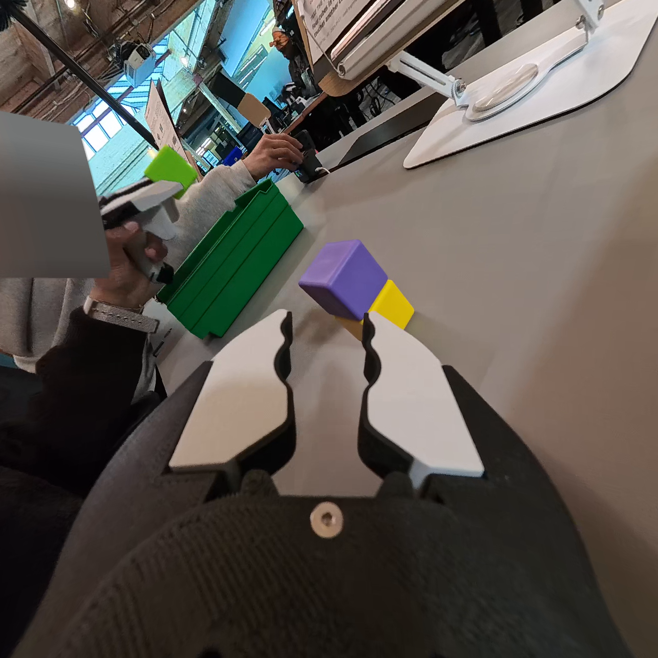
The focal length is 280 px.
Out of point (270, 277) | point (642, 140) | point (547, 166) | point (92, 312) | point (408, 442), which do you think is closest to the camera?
point (408, 442)

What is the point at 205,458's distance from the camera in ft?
0.211

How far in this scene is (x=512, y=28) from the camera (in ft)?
7.338

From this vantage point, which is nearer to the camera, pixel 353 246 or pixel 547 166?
pixel 353 246

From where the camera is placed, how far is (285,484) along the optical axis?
0.710 ft

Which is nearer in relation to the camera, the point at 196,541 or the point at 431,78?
the point at 196,541

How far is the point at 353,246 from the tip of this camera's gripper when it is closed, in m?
0.063

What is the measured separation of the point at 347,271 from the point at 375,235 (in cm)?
18.6

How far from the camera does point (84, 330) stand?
348 mm

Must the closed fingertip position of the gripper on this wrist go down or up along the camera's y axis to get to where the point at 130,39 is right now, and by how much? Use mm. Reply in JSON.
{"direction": "up", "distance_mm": 4652}

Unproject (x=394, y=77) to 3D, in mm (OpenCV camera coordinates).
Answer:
(459, -1768, 1939)

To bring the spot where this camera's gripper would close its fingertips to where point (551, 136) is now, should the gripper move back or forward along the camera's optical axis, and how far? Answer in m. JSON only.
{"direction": "forward", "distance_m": 0.096}

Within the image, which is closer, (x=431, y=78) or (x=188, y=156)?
(x=431, y=78)

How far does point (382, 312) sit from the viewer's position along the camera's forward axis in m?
0.206

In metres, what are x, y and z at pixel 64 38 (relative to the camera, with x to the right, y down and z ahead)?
(-3.754, -4.124, 3.915)

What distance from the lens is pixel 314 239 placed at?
470 millimetres

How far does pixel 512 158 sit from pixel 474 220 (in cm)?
7.6

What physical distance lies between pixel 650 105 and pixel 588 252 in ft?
0.447

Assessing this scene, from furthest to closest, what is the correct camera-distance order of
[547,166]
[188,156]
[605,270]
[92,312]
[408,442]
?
[188,156], [92,312], [547,166], [605,270], [408,442]

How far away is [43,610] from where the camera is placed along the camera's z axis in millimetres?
43

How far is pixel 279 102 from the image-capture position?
3036mm

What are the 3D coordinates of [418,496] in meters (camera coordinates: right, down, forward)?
(0.022, 0.041, 0.067)

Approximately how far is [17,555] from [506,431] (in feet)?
1.140

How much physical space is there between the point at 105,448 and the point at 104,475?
1.374 feet

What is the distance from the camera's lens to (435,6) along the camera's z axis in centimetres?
22.6

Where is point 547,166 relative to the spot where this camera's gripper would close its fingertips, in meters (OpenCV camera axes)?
(0.180, -0.126, 0.081)

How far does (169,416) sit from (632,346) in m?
0.195
